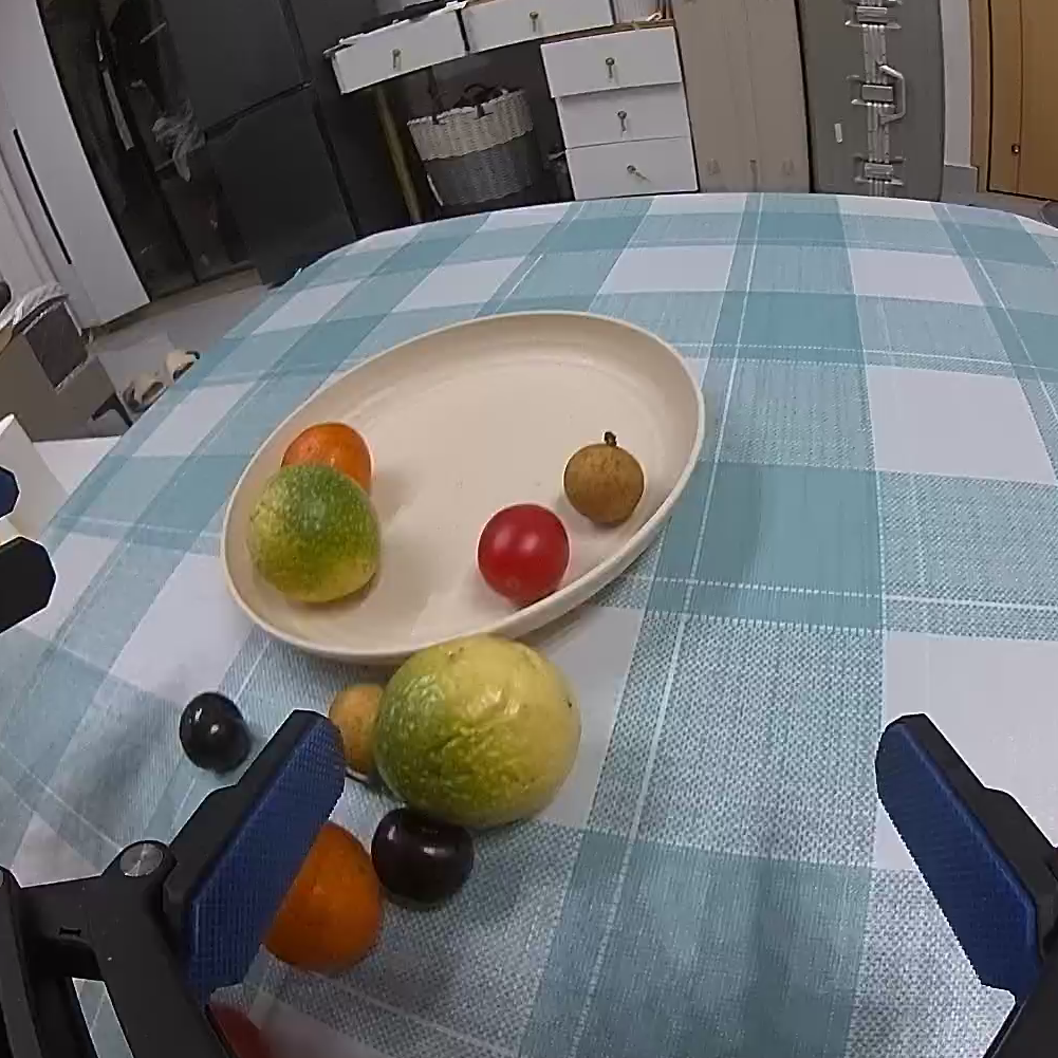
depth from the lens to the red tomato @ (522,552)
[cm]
20.6 centimeters.
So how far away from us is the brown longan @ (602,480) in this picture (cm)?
22.6 centimeters.
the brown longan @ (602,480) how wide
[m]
0.030 meters.
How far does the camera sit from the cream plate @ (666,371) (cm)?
27.2 centimeters.
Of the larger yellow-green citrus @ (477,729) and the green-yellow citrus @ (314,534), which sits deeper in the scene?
The green-yellow citrus.
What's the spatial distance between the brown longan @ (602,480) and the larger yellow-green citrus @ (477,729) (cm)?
11.0 centimeters.
